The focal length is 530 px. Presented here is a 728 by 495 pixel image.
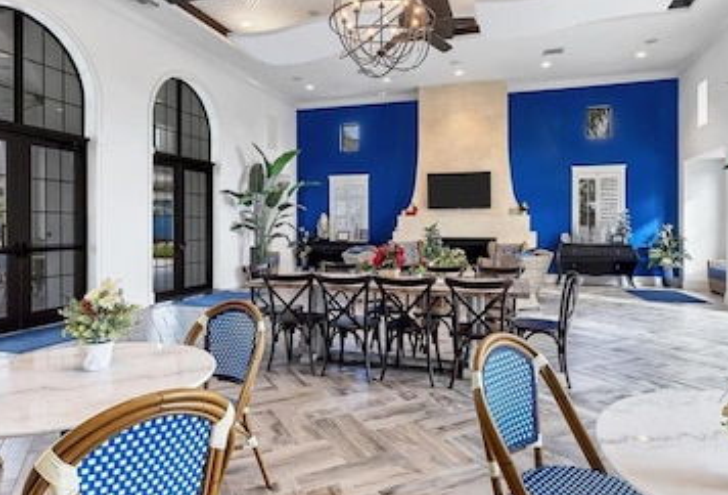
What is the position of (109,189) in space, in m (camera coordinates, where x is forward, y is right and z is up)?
(6.78, -3.29, 0.77)

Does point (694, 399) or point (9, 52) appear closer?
point (694, 399)

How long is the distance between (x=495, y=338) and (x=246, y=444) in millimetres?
1809

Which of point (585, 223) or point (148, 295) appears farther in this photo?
point (585, 223)

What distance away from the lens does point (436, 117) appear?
11.3 metres

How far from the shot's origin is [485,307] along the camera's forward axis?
432 centimetres

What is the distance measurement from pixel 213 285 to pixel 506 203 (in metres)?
6.05

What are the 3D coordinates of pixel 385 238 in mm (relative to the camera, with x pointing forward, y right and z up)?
(12177, 486, 239)

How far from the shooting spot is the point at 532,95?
1104 centimetres

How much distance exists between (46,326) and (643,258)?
10.1 metres

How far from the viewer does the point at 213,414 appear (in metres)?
1.38

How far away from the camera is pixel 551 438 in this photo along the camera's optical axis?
323 centimetres

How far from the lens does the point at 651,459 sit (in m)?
1.34

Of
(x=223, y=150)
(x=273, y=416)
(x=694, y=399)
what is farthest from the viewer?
(x=223, y=150)

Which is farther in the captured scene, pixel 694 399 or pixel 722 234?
pixel 722 234

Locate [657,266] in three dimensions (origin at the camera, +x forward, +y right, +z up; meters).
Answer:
(10.26, 5.64, -0.35)

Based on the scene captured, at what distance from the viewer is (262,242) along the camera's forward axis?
9871mm

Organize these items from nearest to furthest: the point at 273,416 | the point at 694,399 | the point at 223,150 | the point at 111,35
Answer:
the point at 694,399 < the point at 273,416 < the point at 111,35 < the point at 223,150

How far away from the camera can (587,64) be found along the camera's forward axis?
961 cm

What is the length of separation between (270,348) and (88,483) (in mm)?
3968

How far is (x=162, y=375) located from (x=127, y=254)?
220 inches

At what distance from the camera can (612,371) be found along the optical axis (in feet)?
15.3

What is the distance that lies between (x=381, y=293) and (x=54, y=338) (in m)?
3.68
